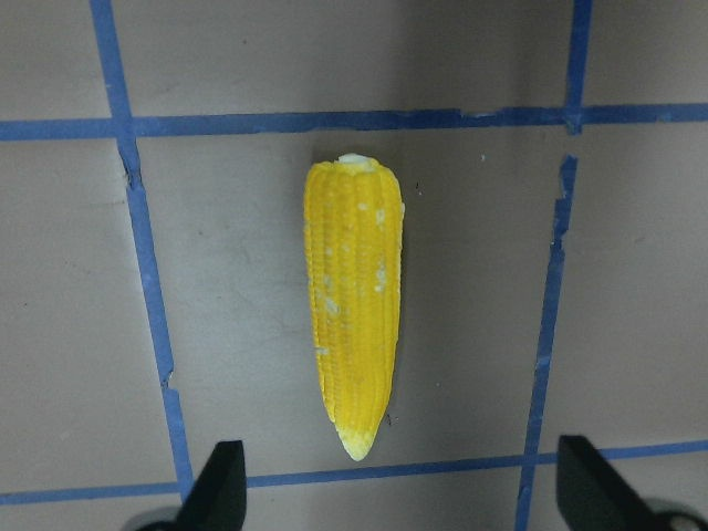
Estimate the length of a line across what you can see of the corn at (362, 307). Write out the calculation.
Physical span ≈ 4.8 cm
Opposite edges: (310, 307), (399, 307)
Apparent span = 399 - 310 = 89 px
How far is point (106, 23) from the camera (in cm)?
24.3
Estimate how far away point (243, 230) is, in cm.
28.6
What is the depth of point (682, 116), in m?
0.284
